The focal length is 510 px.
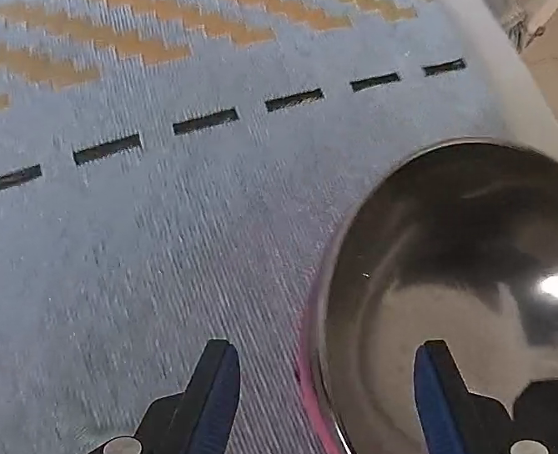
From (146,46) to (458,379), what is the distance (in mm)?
169

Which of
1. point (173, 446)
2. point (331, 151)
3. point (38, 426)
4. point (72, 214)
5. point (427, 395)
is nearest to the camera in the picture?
point (173, 446)

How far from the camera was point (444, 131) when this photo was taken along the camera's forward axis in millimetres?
207

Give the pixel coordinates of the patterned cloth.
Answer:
[12, 200]

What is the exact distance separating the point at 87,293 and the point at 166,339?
0.03 meters

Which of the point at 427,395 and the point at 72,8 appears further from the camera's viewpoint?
the point at 72,8

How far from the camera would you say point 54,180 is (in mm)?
168

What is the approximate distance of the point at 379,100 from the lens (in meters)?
0.21

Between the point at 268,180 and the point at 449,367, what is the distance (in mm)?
103

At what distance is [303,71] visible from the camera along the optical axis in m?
0.20

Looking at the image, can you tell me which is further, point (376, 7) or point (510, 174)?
point (376, 7)

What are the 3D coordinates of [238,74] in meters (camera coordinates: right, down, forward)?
(-0.017, -0.060, 0.197)

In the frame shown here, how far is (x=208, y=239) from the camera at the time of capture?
0.563 ft

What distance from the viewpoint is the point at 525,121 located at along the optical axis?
0.22 metres

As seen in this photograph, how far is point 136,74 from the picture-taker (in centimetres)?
18.8

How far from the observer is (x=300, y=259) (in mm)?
175

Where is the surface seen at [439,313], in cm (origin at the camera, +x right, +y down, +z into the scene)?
(5.0, 2.7, 15.5)

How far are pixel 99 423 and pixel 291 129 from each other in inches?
4.90
